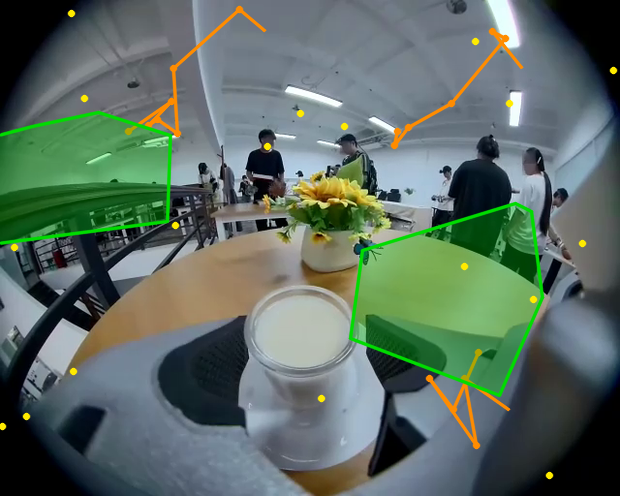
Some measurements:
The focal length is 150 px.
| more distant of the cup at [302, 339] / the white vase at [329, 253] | white vase |
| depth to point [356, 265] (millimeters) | 293 |
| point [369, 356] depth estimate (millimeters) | 73 |
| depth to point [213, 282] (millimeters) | 219 |
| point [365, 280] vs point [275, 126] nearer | point [365, 280] |
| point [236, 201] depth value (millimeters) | 2314 |
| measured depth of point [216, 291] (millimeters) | 199 |
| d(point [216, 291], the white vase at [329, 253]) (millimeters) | 197 |
